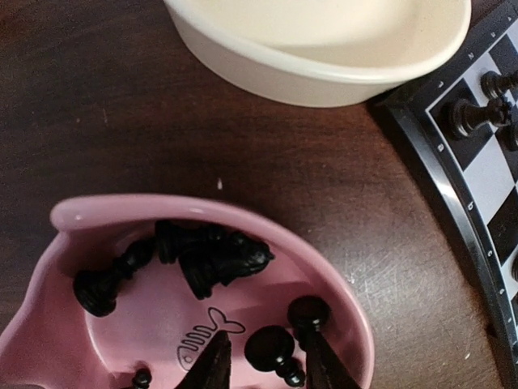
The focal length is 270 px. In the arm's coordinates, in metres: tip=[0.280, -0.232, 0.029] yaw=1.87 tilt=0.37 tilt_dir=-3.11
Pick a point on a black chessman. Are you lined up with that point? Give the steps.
Black chessman: at (270, 346)
Where the gripper would land: (269, 342)
Gap right in the image ~ 0.001 m
Gap up in the image ~ -0.001 m
Image right, in the arm's axes = (cos(yaw), sin(yaw)) = (cos(1.87), sin(1.87)) = (-0.295, 0.956)
Image up, in the arm's axes = (-sin(yaw), cos(yaw)) = (-0.956, -0.295)
Move = gap right * image right + gap up * image up = 0.001 * (-0.295, 0.956) + (-0.001) * (-0.956, -0.295) = (0.001, 0.001) m
New position = tip + move = (0.280, -0.232) + (0.001, 0.001) = (0.281, -0.231) m
Length of the move = sqrt(0.001**2 + 0.001**2) = 0.001 m
Lined up (within 0.02 m)? 0.001 < 0.02, so yes
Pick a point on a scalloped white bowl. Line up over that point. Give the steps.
Scalloped white bowl: at (308, 53)
Where the gripper would land: (269, 342)
Gap right in the image ~ 0.015 m
Gap up in the image ~ 0.110 m
Image right, in the arm's axes = (cos(yaw), sin(yaw)) = (cos(1.87), sin(1.87)) = (-0.295, 0.956)
Image up, in the arm's axes = (-sin(yaw), cos(yaw)) = (-0.956, -0.295)
Move = gap right * image right + gap up * image up = 0.015 * (-0.295, 0.956) + 0.110 * (-0.956, -0.295) = (-0.110, -0.018) m
New position = tip + move = (0.280, -0.232) + (-0.110, -0.018) = (0.170, -0.250) m
Length of the move = sqrt((-0.110)**2 + (-0.018)**2) = 0.111 m
Lined up to begin with (within 0.02 m)? 0.111 >= 0.02, so no
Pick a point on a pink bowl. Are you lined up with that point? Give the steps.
Pink bowl: at (57, 346)
Where the gripper would land: (269, 342)
Gap right in the image ~ -0.085 m
Gap up in the image ~ -0.003 m
Image right, in the arm's axes = (cos(yaw), sin(yaw)) = (cos(1.87), sin(1.87)) = (-0.295, 0.956)
Image up, in the arm's axes = (-sin(yaw), cos(yaw)) = (-0.956, -0.295)
Move = gap right * image right + gap up * image up = -0.085 * (-0.295, 0.956) + (-0.003) * (-0.956, -0.295) = (0.028, -0.080) m
New position = tip + move = (0.280, -0.232) + (0.028, -0.080) = (0.308, -0.312) m
Length of the move = sqrt(0.028**2 + (-0.080)**2) = 0.085 m
Lined up (within 0.02 m)? 0.085 >= 0.02, so no
